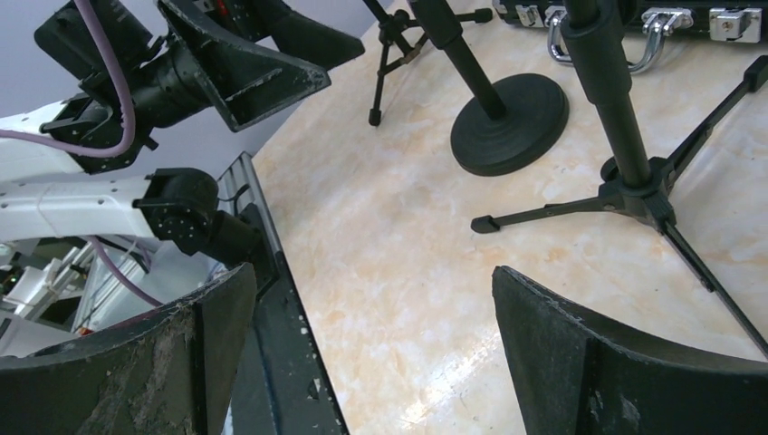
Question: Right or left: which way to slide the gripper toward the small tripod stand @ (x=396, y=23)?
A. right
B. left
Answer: A

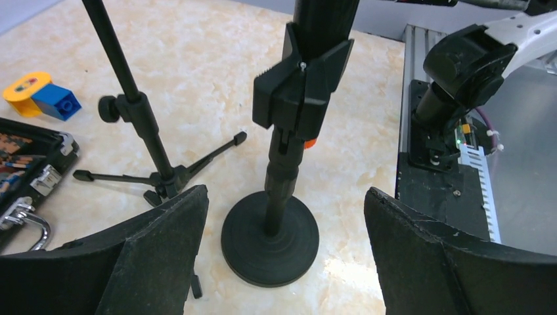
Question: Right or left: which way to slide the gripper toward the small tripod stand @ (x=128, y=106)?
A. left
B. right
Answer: A

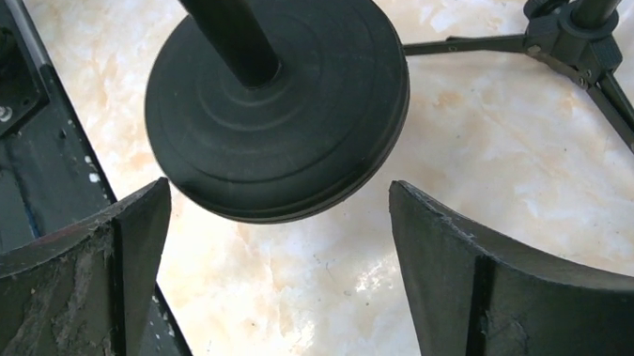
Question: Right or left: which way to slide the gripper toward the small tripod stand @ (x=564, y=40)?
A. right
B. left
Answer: A

